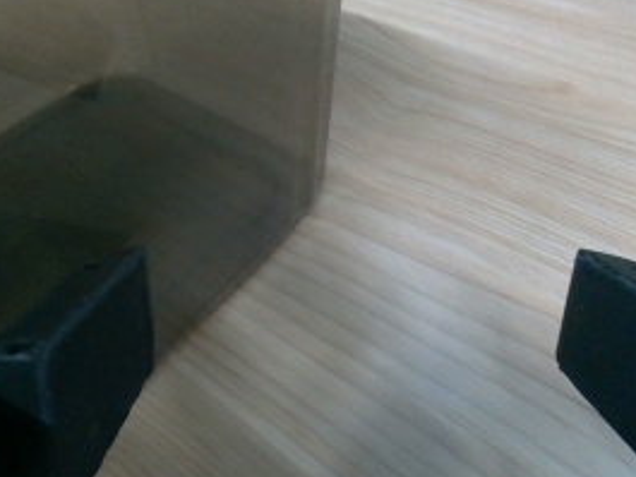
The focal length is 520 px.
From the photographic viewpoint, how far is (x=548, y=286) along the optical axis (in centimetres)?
14.9

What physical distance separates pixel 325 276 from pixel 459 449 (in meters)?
0.059

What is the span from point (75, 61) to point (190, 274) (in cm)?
5.8

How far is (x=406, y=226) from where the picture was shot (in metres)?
0.165

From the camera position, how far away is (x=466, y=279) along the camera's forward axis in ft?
0.497

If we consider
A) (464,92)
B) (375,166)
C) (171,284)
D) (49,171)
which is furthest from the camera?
(464,92)

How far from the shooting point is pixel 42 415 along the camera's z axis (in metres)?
0.061

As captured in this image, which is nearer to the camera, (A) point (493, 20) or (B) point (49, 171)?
(B) point (49, 171)

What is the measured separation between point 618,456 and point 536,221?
7.1cm

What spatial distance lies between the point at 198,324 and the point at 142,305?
0.194 ft

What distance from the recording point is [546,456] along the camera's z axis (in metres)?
0.120

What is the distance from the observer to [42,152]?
0.085m

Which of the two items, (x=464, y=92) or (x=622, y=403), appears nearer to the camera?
(x=622, y=403)

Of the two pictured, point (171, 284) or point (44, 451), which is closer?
point (44, 451)

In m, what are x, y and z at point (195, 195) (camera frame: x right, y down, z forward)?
(-0.024, -0.009, 0.104)

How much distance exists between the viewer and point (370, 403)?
0.129 meters

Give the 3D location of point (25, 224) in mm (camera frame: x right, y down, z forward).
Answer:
(-49, -2, 85)

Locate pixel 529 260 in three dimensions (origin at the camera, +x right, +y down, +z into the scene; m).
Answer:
(0.062, 0.006, 0.155)

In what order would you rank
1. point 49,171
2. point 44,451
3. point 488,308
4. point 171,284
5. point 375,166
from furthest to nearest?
point 375,166
point 488,308
point 171,284
point 49,171
point 44,451

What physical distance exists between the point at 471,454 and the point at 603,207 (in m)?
0.093

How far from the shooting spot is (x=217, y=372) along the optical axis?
0.136 metres

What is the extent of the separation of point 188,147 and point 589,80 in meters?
0.177

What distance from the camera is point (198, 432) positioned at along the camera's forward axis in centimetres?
12.6
